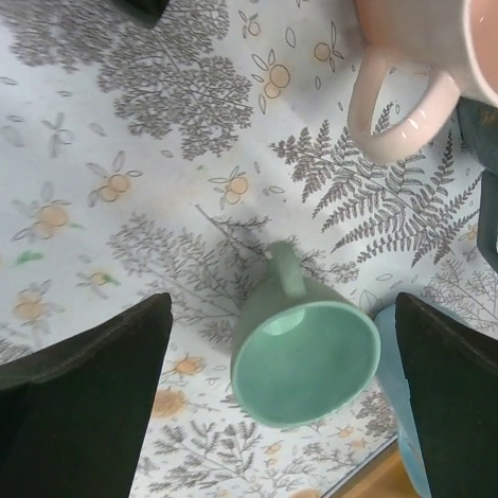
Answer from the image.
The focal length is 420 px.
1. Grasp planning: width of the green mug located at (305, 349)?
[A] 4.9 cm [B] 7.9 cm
B
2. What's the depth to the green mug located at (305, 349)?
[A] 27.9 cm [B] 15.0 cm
A
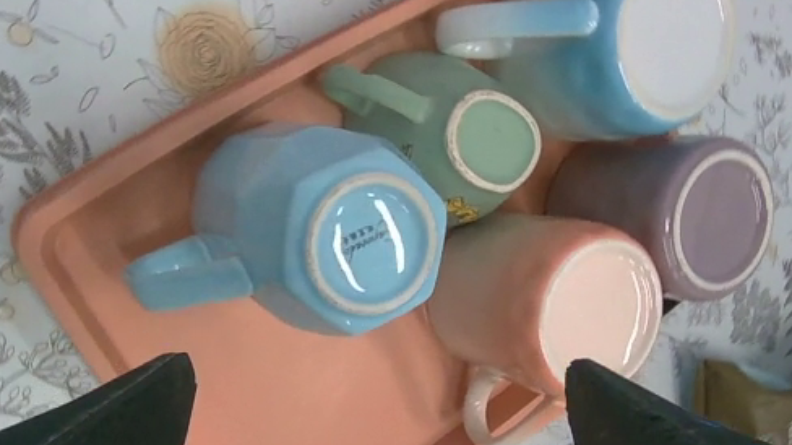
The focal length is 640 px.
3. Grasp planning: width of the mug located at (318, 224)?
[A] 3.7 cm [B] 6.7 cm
B
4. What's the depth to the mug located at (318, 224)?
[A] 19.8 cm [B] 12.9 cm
A
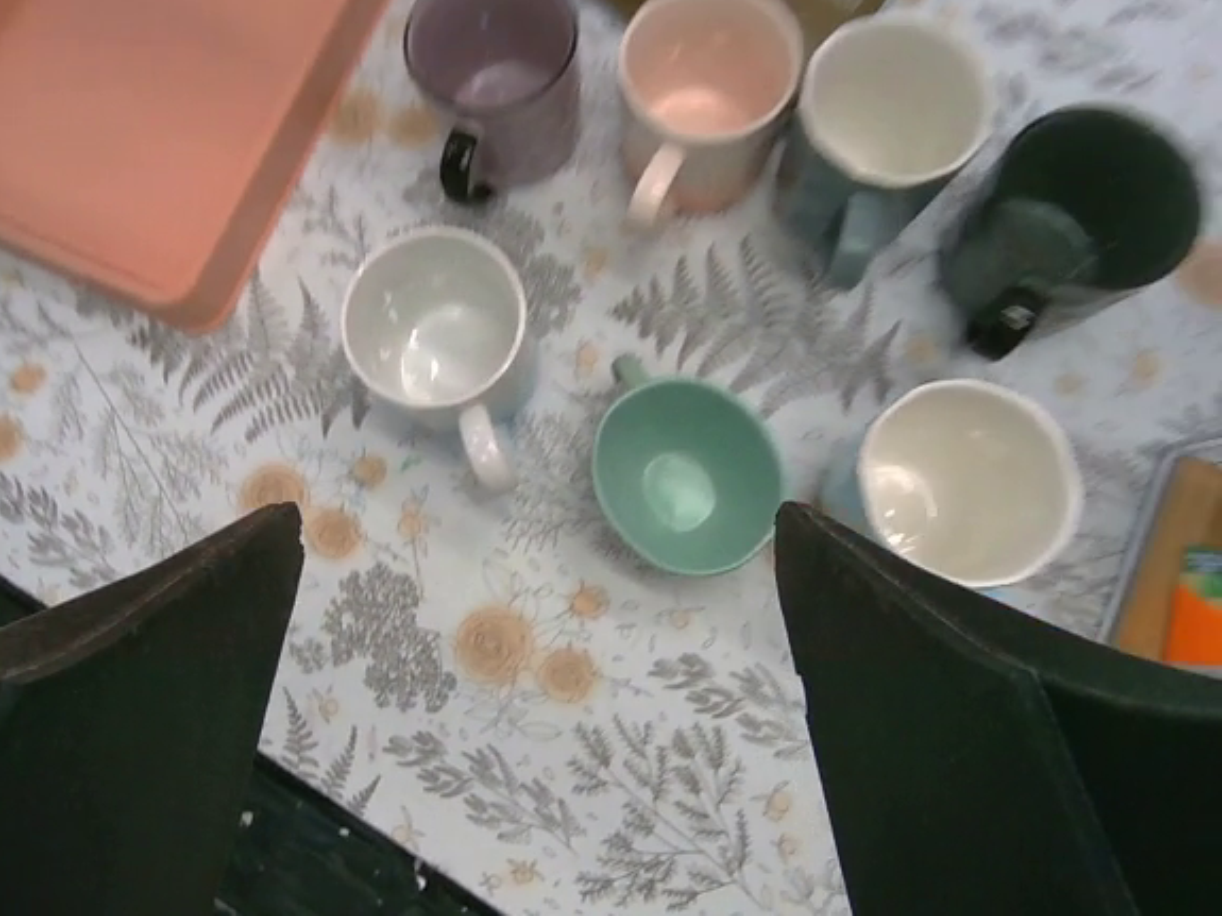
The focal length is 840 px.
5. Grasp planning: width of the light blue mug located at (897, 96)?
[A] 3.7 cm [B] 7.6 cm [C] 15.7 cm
B
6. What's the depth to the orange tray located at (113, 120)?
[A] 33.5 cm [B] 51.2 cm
B
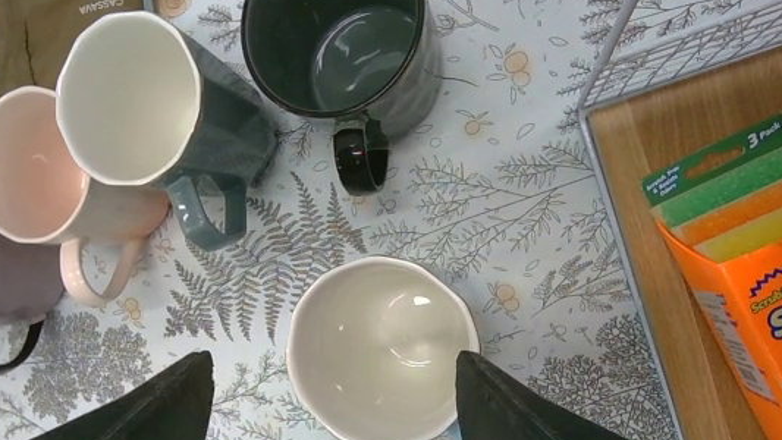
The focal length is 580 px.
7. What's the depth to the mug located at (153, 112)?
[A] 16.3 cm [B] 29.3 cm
B
